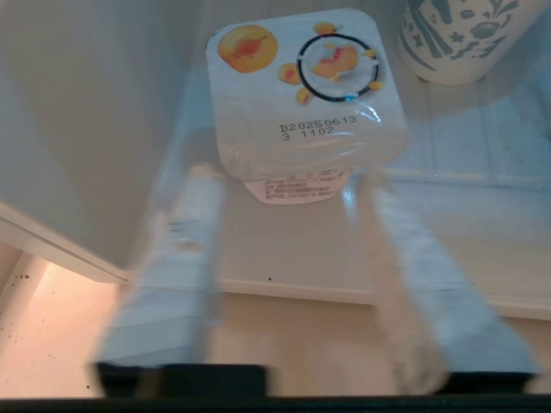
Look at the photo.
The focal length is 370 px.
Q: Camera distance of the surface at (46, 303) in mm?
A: That's 217 millimetres.
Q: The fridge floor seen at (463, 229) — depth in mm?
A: Roughly 173 millimetres.
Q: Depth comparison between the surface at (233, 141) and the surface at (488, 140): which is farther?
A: It's the surface at (488, 140).
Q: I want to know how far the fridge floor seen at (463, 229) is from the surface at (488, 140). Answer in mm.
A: My estimate is 49 millimetres.
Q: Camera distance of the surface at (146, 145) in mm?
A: It's about 168 millimetres away.
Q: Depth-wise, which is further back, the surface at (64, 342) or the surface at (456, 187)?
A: The surface at (64, 342) is deeper.
